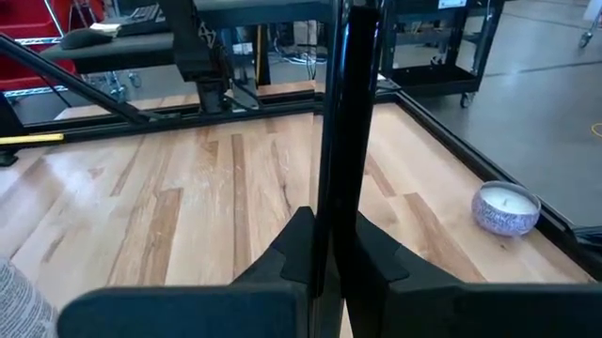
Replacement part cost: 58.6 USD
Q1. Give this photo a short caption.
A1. Gripper above a workshop table

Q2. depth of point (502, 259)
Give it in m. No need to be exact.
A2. It's 0.31 meters away.

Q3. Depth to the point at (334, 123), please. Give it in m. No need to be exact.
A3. Approximately 0.07 meters.

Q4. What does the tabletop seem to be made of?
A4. The tabletop seems to be made of light wood planks.

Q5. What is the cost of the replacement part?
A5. 58.6 USD

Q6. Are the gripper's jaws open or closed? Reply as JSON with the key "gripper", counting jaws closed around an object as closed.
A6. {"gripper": "closed"}

